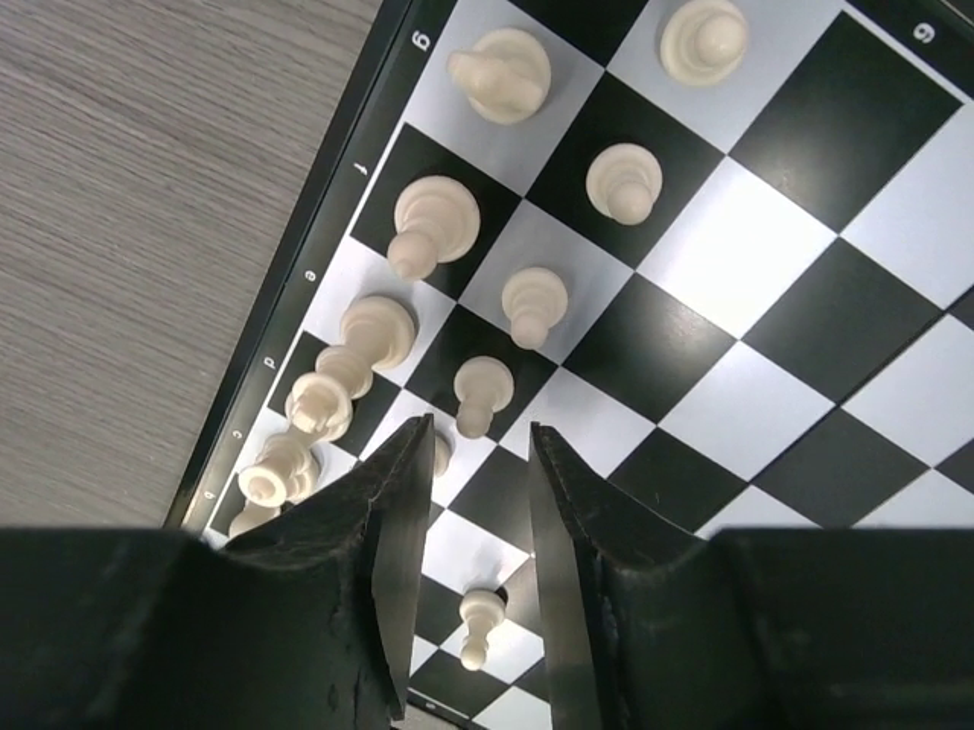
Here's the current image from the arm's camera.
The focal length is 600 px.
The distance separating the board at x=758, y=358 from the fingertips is 72 mm.
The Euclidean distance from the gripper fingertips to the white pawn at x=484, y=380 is 14 mm.
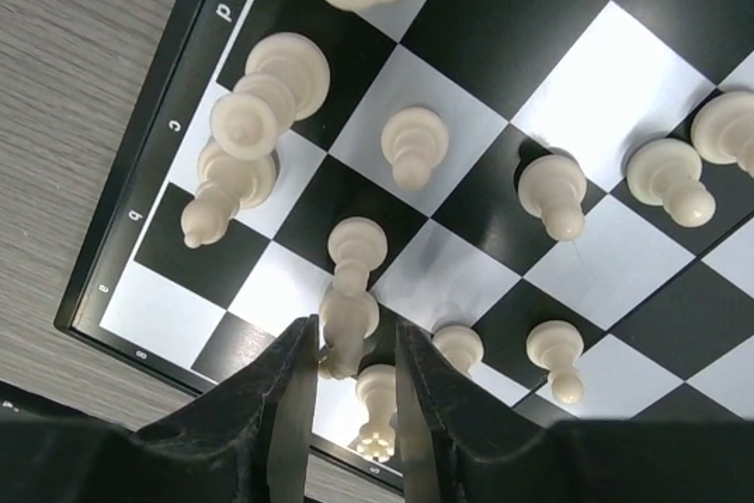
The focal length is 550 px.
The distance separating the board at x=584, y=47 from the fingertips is 89 mm.
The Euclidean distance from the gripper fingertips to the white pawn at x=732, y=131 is 100 mm.
